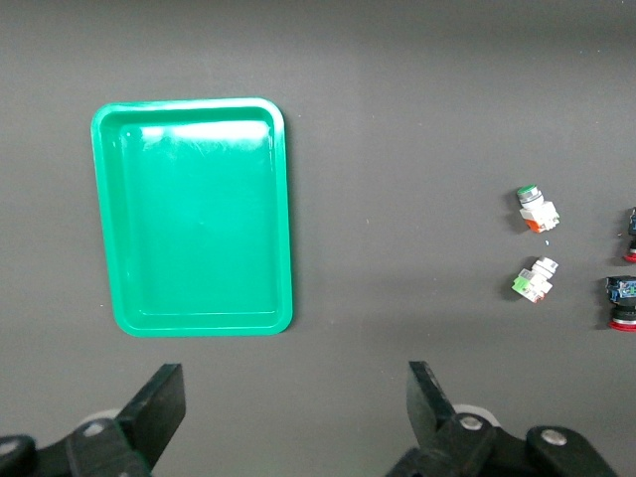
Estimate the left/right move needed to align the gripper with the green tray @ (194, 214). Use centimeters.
For the green tray @ (194, 214): 17.6 cm left.
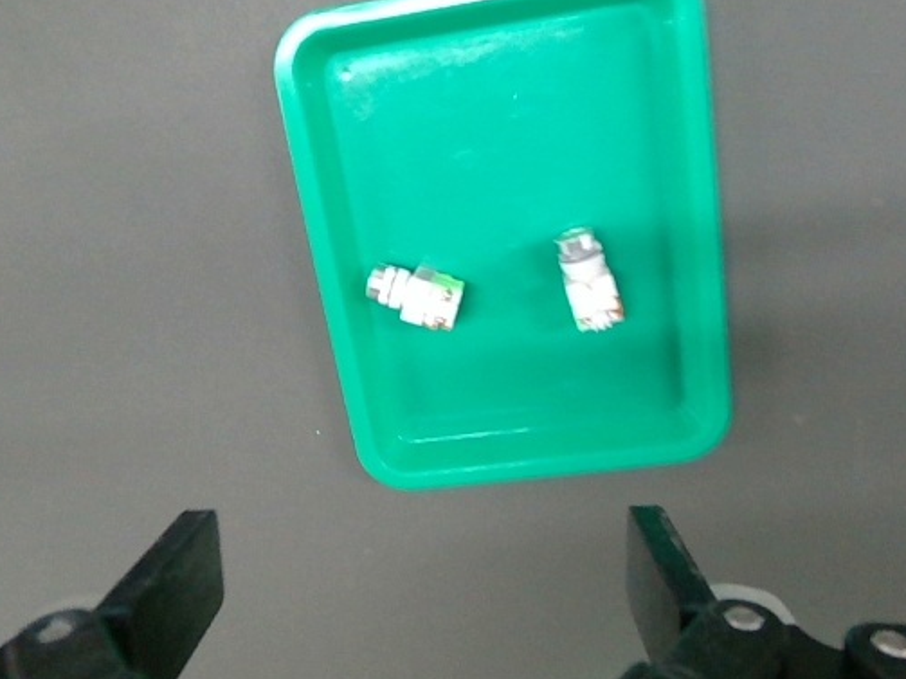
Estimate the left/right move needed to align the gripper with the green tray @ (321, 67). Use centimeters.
For the green tray @ (321, 67): 8.9 cm left.
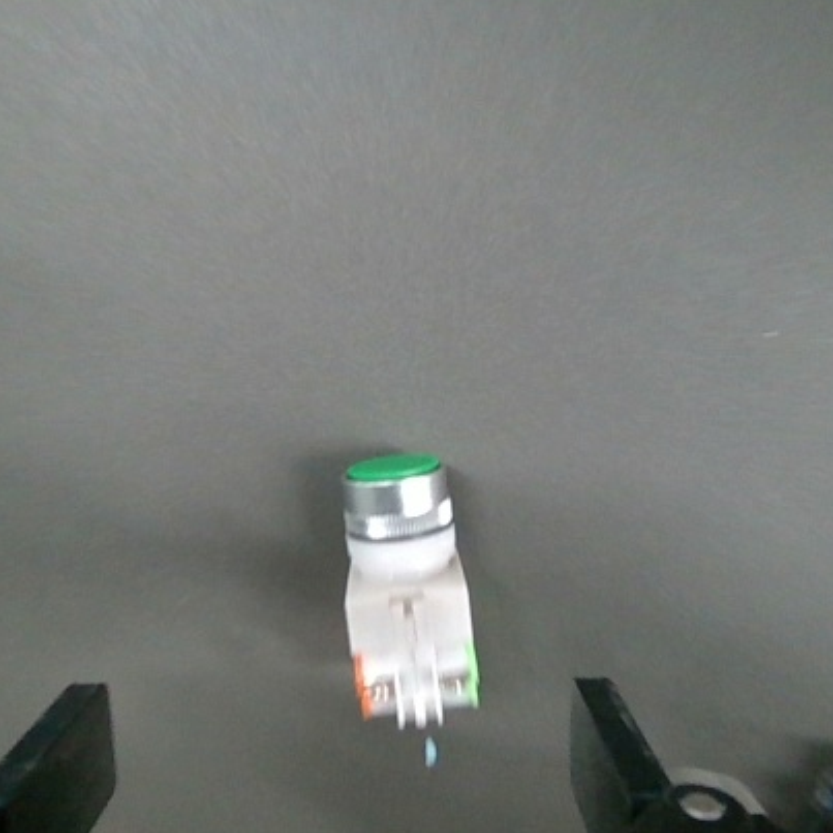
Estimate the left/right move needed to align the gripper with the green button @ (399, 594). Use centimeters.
For the green button @ (399, 594): 1.1 cm right.
